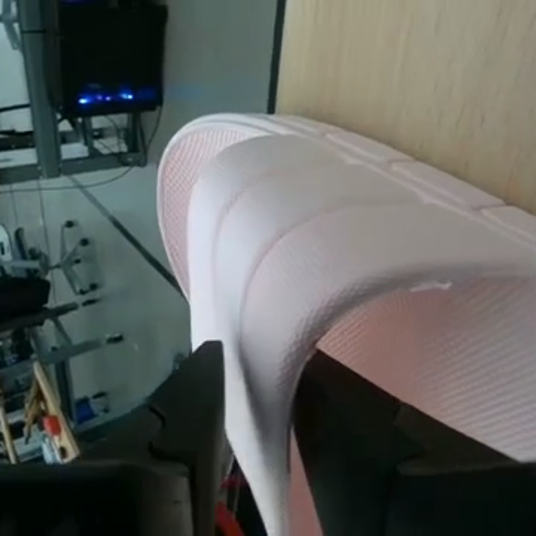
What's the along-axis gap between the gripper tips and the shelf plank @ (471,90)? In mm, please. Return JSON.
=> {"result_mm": 21}
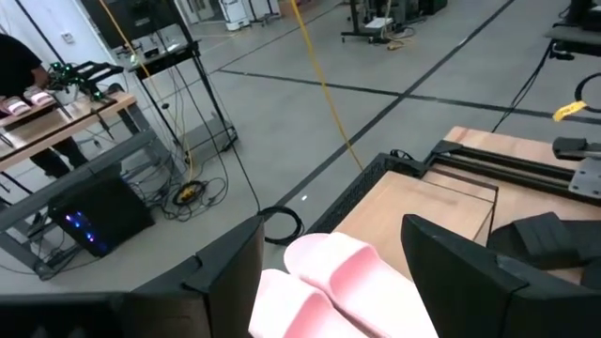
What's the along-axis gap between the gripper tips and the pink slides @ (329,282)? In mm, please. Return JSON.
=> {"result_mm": 230}
